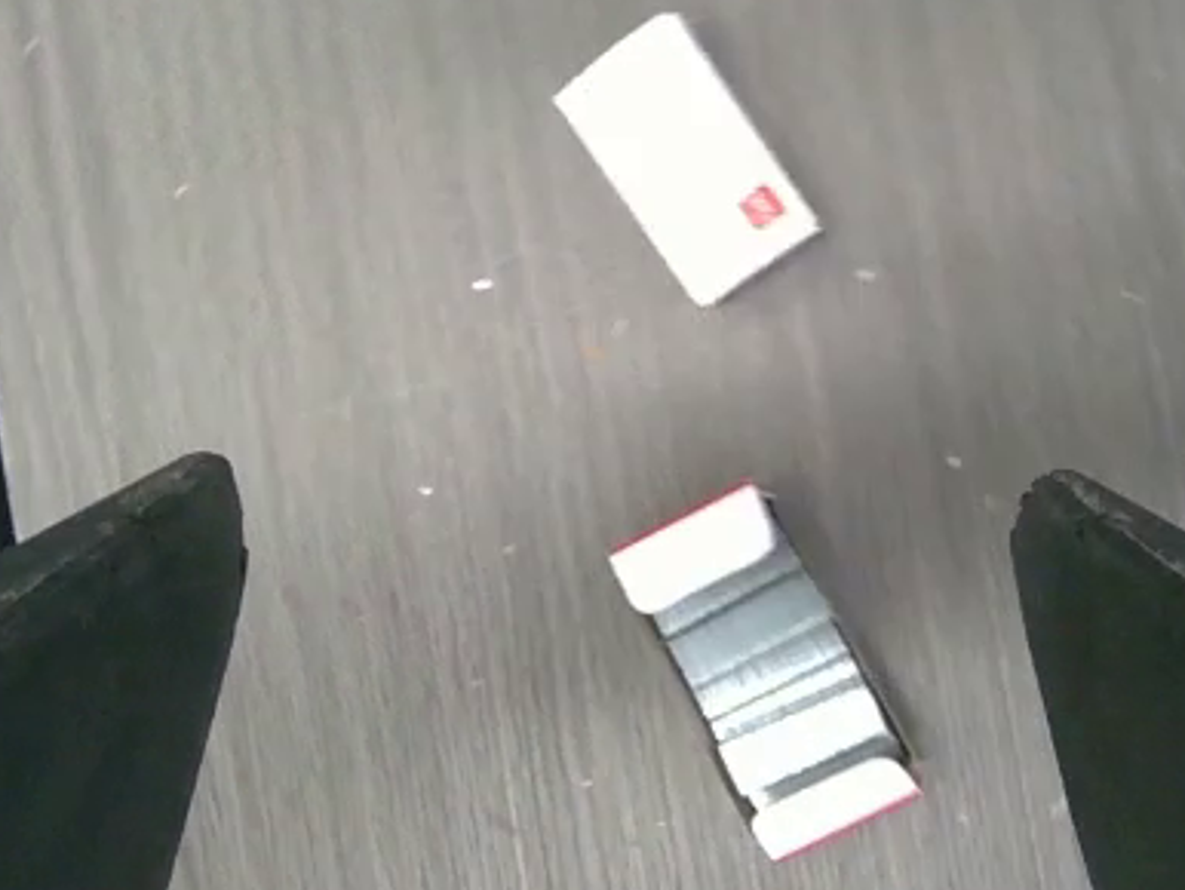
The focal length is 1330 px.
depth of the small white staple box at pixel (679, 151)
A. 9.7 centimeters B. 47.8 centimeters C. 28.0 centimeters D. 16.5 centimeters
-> C
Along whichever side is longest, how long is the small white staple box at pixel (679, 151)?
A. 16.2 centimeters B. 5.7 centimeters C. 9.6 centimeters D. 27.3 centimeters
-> B
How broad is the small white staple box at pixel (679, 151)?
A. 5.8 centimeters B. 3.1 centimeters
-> B
